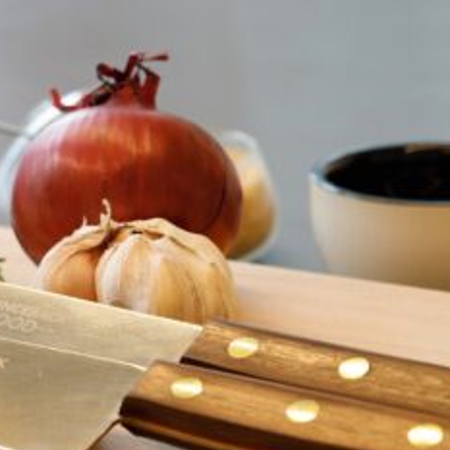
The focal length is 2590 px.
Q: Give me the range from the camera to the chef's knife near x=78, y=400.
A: 0.824 meters.
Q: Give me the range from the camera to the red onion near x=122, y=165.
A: 0.939 meters.
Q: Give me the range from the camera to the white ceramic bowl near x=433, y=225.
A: 0.996 meters.
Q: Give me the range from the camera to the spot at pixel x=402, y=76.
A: 1.406 meters.
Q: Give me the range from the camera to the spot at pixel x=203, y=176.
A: 0.948 meters.
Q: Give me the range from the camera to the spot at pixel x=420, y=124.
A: 1.308 meters.
